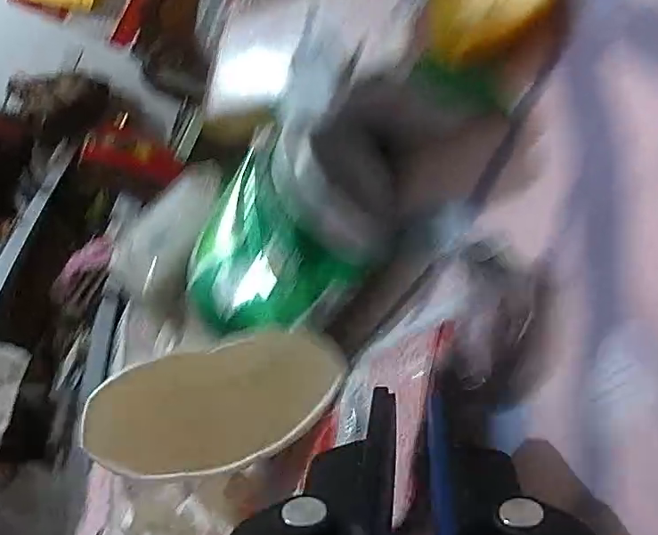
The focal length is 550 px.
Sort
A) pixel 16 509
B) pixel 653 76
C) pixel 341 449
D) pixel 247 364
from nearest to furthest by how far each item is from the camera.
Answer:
1. pixel 341 449
2. pixel 653 76
3. pixel 247 364
4. pixel 16 509

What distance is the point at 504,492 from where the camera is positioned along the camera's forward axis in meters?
0.084

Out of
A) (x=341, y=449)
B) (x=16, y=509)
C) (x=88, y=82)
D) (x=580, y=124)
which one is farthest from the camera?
(x=88, y=82)

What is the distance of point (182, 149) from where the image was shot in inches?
83.83

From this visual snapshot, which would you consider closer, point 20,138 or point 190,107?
point 20,138

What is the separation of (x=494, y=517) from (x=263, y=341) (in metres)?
0.109

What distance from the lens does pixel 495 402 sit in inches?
5.47

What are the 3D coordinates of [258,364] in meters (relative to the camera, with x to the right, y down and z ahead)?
(-0.023, 0.030, 0.171)

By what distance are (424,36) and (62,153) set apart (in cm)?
232.8

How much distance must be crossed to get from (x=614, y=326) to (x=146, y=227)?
22.7 cm

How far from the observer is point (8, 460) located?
109.3 centimetres

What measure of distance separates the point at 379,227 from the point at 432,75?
0.054 meters

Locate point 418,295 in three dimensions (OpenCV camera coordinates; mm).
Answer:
(29, 9, 179)

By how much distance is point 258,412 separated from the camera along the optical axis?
165mm

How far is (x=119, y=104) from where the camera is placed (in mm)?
2376

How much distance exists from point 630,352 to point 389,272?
10.3 cm

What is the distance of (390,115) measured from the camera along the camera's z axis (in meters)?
0.187

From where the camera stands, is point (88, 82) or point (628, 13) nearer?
point (628, 13)

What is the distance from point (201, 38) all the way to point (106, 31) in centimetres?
62.3

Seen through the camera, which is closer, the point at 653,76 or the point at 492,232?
the point at 653,76

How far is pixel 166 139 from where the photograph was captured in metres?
2.456

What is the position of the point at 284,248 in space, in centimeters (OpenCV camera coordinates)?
(-1.5, -0.6, 19.0)

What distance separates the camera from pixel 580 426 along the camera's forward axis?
11.2 centimetres
